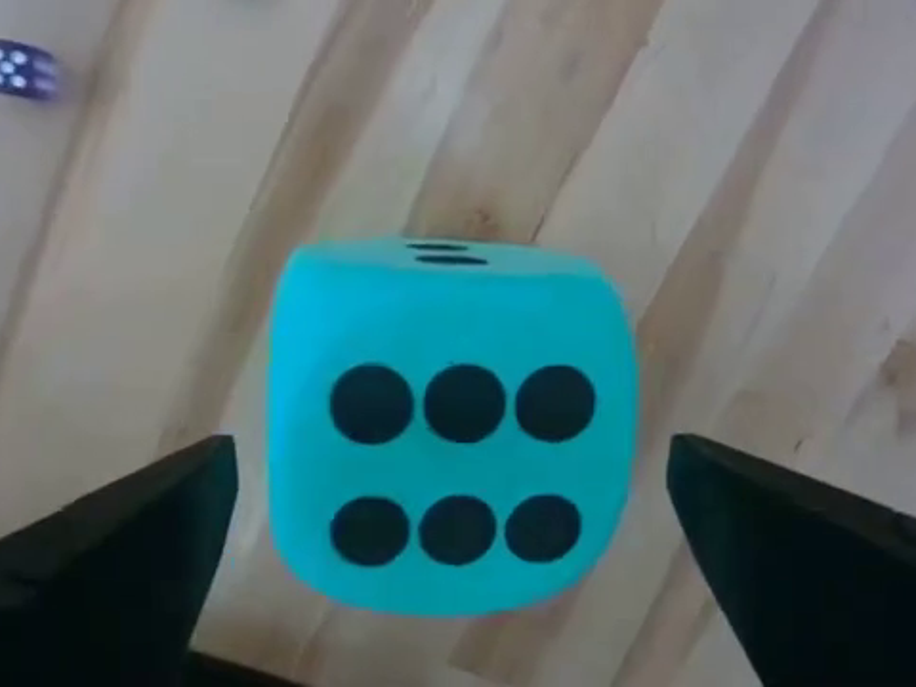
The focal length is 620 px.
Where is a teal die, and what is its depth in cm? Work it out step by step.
Pixel: (447, 430)
Endpoints: (267, 420), (635, 437)
Span in pixels = sqrt((635 - 267)**2 + (437 - 420)**2) = 368 px
True span ~ 7.7 cm
Distance = focal length * true span / span in pixels = 620 * 7.7 / 368 = 13.0 cm
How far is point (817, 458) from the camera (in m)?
0.228
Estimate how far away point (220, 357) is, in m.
0.202
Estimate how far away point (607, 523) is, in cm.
13.7
